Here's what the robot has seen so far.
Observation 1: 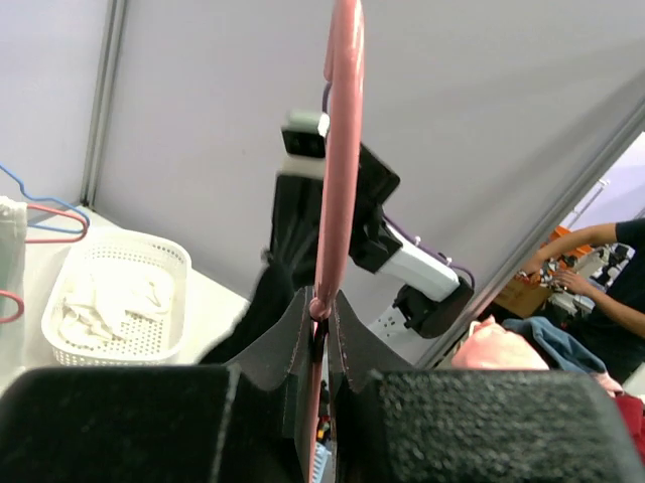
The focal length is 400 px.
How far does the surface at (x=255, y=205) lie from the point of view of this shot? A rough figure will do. 39 in
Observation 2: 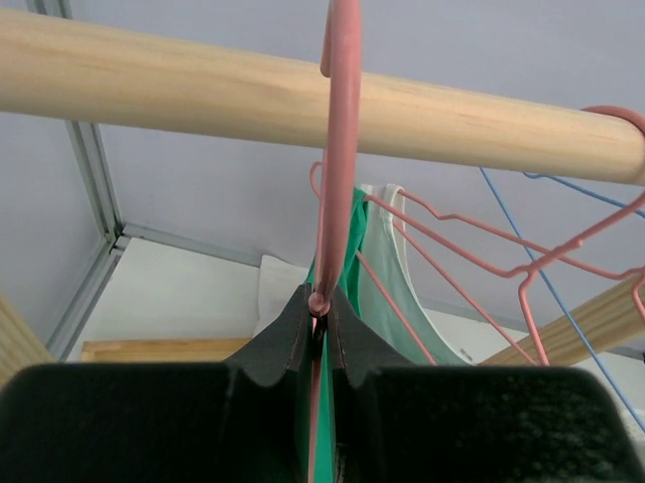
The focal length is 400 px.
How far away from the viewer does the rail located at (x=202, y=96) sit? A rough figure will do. 5 in
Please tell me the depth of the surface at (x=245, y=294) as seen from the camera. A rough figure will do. 28 in
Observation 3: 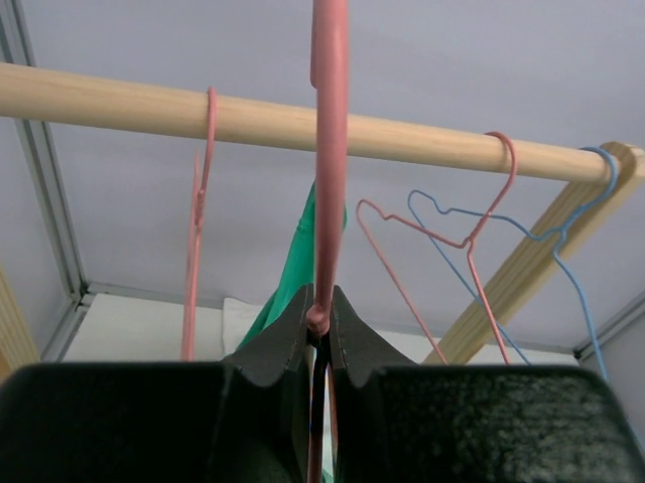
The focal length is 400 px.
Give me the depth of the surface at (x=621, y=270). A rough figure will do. 32 in
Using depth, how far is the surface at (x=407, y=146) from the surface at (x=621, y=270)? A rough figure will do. 31 in
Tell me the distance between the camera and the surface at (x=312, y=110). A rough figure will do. 10 in
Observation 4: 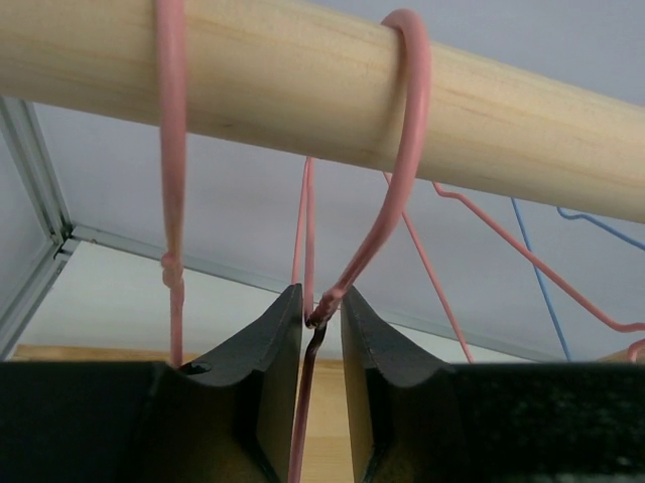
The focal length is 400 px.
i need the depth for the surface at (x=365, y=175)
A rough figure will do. 20 in
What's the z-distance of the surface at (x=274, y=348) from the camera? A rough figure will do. 3 in
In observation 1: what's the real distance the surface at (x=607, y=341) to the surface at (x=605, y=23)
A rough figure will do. 62 in
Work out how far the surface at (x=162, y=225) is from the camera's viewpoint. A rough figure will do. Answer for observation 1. 43 in
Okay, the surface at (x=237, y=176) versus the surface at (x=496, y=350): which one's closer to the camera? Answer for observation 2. the surface at (x=237, y=176)
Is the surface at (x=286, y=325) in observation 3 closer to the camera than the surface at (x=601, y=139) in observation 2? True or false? true
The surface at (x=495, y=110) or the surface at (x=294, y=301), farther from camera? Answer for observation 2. the surface at (x=495, y=110)
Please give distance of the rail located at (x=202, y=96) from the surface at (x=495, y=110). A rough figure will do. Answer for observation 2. 4 in
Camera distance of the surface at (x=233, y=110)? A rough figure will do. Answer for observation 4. 3 in
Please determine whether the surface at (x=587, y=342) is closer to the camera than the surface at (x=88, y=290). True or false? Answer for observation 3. false
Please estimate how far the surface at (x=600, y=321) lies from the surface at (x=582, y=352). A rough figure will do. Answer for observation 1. 44 in
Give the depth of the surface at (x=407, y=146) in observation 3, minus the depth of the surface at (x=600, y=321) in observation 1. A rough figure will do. -59 in
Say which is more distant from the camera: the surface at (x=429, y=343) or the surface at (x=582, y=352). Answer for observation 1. the surface at (x=429, y=343)
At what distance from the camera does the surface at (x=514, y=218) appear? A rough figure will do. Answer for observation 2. 24 in
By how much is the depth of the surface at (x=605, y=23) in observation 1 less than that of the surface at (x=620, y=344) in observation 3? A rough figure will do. 11 in
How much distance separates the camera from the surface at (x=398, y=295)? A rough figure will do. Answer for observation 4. 27 in
